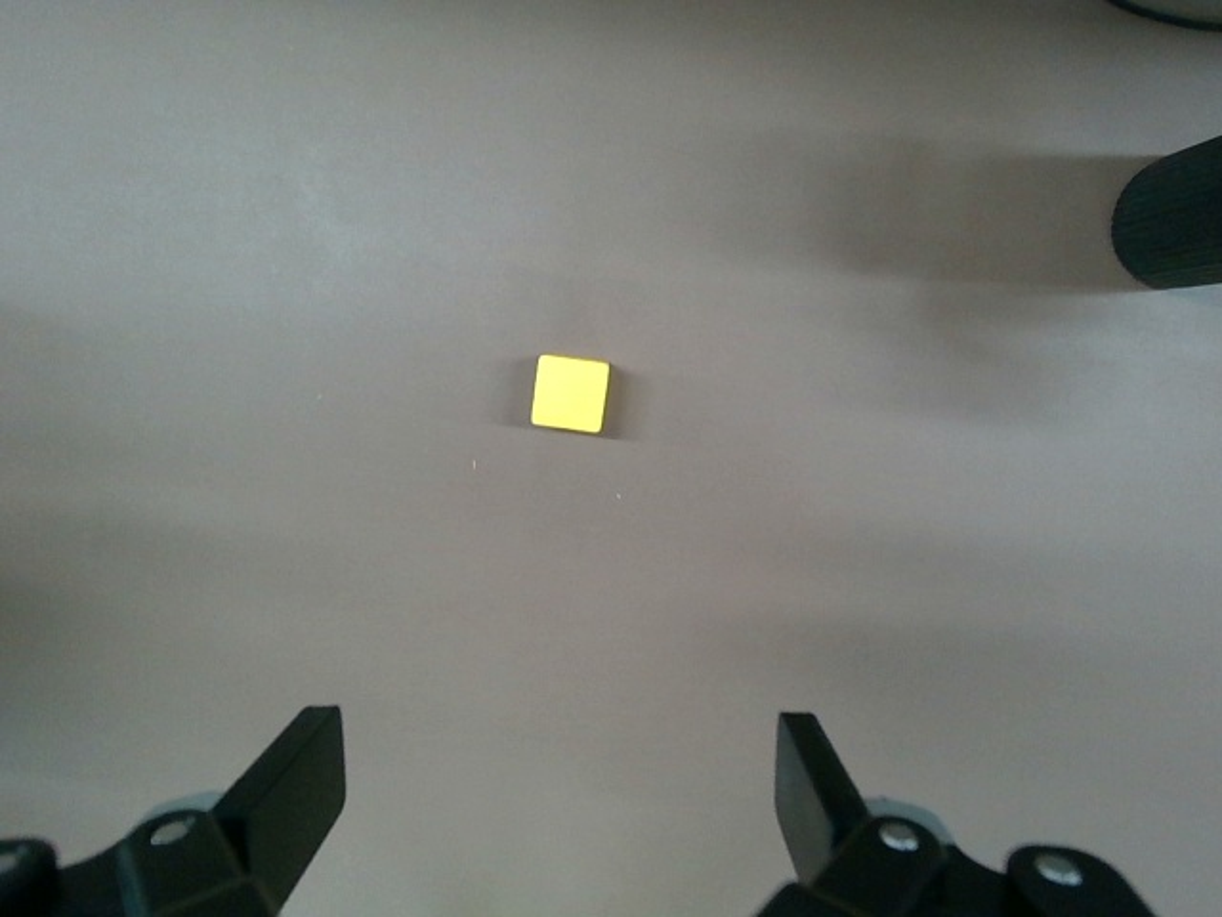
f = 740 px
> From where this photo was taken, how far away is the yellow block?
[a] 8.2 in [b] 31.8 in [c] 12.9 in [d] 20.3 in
d
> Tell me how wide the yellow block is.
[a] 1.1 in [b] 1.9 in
b
